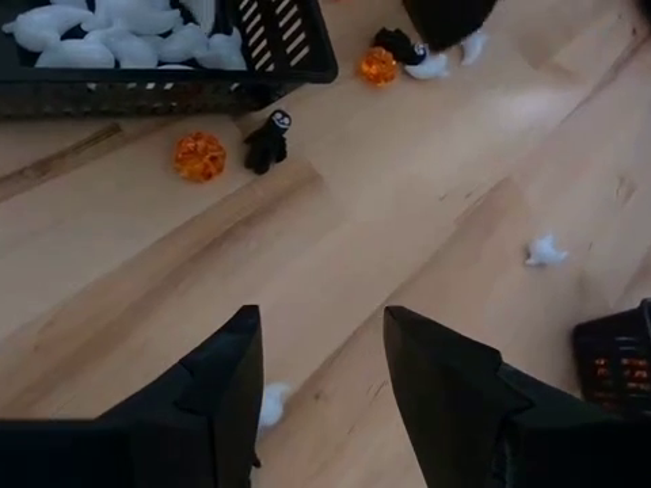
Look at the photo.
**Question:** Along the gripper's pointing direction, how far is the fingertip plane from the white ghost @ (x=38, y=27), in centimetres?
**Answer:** ~9.9 cm

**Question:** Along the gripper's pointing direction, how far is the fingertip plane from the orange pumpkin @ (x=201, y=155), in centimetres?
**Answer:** ~10.8 cm

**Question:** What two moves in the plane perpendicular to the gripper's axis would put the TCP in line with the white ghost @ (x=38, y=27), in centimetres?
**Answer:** 11.3 cm left, 7.9 cm up

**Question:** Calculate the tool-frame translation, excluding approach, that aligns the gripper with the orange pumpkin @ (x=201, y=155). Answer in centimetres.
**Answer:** 5.2 cm left, 2.6 cm up

